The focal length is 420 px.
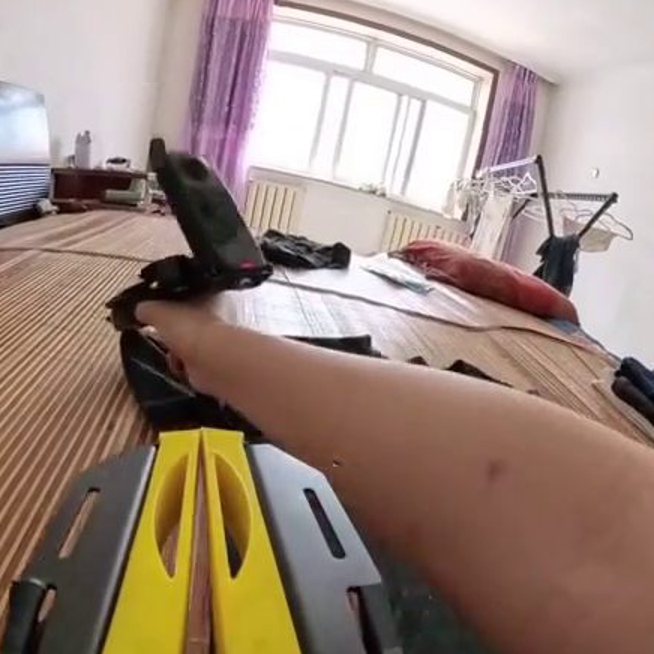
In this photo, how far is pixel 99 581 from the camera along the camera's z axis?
0.059 m

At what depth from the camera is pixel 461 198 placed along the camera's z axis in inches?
200.28

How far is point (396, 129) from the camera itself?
5.094 m

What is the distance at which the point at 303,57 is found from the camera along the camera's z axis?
15.240 ft

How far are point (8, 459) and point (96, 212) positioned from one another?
2.055m

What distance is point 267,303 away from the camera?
93.5 centimetres

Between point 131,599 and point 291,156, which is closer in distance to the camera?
point 131,599

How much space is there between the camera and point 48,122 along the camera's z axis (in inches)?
78.62

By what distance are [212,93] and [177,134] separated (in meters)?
0.606

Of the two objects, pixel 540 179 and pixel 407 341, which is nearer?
pixel 407 341

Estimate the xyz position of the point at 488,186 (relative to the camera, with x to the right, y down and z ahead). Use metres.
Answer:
(1.702, -1.468, 4.325)

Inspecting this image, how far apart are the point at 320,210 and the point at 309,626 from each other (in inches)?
209.47

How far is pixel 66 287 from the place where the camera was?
0.732 m

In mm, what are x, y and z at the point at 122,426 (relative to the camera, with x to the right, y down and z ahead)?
(-211, 99, 393)

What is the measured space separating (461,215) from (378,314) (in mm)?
4571

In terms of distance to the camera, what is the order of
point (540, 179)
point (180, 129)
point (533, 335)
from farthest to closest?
point (180, 129) → point (540, 179) → point (533, 335)

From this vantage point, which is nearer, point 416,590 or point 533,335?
point 416,590

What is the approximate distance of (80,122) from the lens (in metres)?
2.475

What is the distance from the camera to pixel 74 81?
2236 millimetres

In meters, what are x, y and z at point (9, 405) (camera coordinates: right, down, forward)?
(-0.333, 0.070, 0.356)

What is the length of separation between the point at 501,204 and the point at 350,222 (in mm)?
1853

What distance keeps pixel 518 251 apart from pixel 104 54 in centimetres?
445.8

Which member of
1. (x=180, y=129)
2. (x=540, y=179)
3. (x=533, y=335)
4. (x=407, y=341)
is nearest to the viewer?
(x=407, y=341)
